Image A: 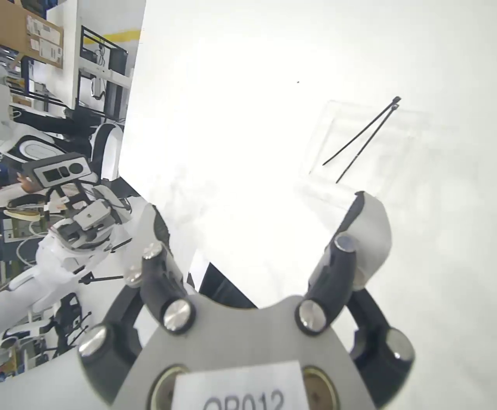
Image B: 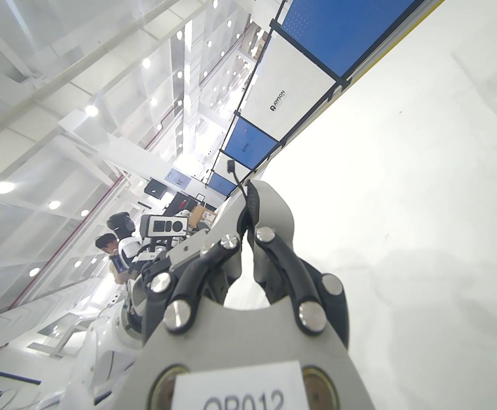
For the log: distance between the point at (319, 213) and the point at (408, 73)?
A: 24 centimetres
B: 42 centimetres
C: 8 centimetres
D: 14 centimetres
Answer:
A
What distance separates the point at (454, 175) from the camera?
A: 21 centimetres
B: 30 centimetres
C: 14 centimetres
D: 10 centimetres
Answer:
C
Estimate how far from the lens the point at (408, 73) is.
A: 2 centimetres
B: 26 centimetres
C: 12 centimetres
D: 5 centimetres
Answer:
B
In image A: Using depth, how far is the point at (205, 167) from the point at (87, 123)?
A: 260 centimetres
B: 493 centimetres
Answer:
A
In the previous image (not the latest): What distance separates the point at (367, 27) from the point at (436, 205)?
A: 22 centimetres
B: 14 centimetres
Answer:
A
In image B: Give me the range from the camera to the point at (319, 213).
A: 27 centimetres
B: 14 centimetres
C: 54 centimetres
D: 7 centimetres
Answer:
A
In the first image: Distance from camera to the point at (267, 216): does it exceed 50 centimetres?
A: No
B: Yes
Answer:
A
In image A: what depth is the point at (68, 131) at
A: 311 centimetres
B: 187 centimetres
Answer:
B
